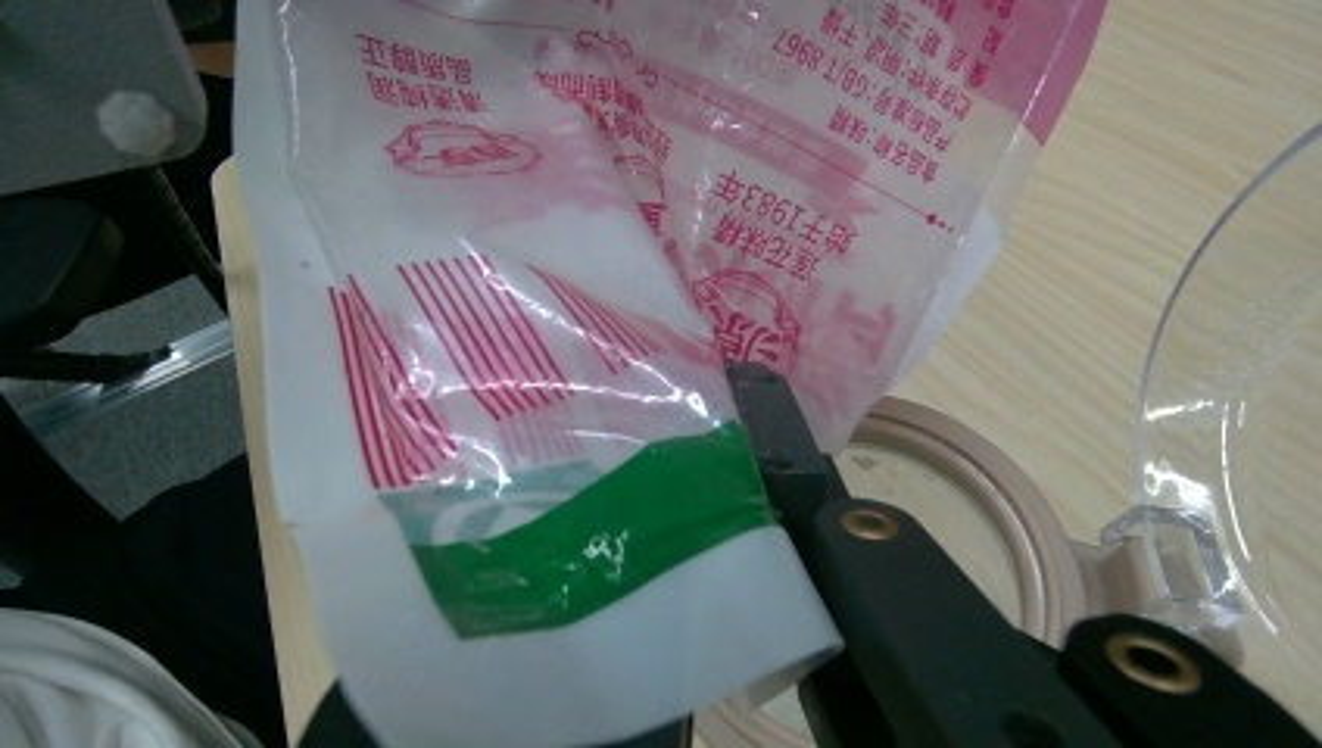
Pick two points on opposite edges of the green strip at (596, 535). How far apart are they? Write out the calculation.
Actual span ≈ 1.1 cm
Endpoints: (579, 496), (622, 596)
Apparent span = √((622 − 579)² + (596 − 496)²) = 109 px
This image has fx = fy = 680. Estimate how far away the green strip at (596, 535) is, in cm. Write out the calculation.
Distance = focal length × actual span ÷ apparent span = 680 × 1.1 ÷ 109 = 6.9 cm
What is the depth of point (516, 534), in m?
0.07
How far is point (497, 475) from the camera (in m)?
0.07
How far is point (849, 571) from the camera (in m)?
0.07
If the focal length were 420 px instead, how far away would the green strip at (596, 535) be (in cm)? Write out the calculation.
Distance = focal length × actual span ÷ apparent span = 420 × 1.1 ÷ 109 = 4.2 cm
